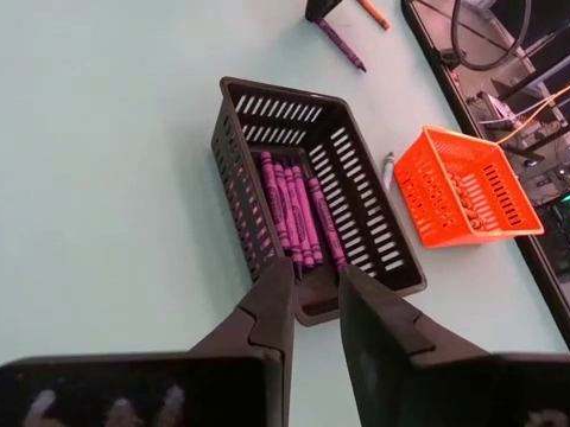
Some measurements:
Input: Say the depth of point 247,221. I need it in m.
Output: 0.229
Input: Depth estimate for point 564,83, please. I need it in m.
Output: 3.180
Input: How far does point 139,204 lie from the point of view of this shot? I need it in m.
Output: 0.220
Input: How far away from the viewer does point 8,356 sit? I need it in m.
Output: 0.157
